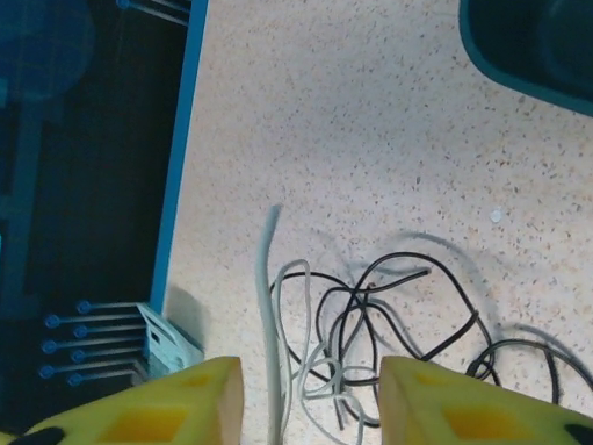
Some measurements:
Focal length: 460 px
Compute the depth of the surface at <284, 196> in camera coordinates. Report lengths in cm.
Roughly 44.3 centimetres
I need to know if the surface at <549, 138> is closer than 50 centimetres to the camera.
Yes
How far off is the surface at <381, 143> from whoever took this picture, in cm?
Roughly 35.2 centimetres
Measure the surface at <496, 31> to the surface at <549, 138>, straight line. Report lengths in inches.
Roughly 2.7 inches
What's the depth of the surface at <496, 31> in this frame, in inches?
Roughly 9.2 inches
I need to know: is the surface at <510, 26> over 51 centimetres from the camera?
No
